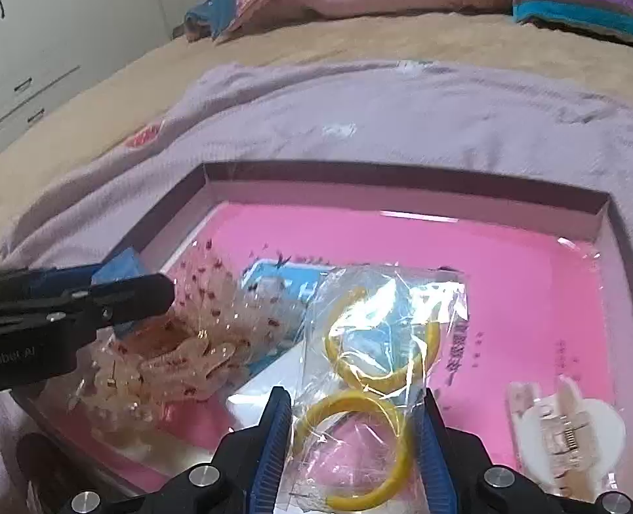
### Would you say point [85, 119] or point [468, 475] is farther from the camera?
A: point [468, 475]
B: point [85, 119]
B

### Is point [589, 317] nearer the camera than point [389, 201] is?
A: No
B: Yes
B

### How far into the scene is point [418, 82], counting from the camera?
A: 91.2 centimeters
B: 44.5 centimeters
B

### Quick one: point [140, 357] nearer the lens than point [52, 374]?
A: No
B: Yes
A

